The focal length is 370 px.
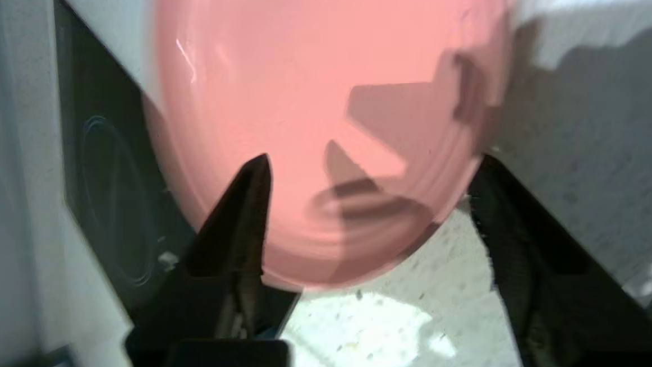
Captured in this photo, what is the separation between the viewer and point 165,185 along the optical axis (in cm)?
32.7

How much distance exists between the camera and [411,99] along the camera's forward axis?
0.151 meters

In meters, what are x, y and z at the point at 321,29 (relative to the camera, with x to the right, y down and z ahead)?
(-0.002, -0.074, 0.174)

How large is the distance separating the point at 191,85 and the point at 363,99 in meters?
0.129

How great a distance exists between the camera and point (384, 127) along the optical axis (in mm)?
162

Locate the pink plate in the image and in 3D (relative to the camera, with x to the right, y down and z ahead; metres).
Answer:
[326, 116], at (0.000, -0.034, 0.182)

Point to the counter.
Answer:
(567, 144)

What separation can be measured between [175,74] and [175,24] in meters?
0.030

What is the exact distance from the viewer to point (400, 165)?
0.160 meters

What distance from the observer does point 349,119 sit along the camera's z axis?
173 millimetres

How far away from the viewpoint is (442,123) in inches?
5.71

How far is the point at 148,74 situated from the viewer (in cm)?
31.7

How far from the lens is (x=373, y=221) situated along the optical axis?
0.174 meters

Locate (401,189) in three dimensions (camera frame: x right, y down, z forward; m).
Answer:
(0.034, 0.002, 0.162)

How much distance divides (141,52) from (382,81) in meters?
0.255

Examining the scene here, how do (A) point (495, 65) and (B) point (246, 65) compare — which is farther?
(B) point (246, 65)

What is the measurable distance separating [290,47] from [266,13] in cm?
2.6

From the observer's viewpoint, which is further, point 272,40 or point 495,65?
point 272,40

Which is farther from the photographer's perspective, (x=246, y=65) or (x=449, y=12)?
(x=246, y=65)
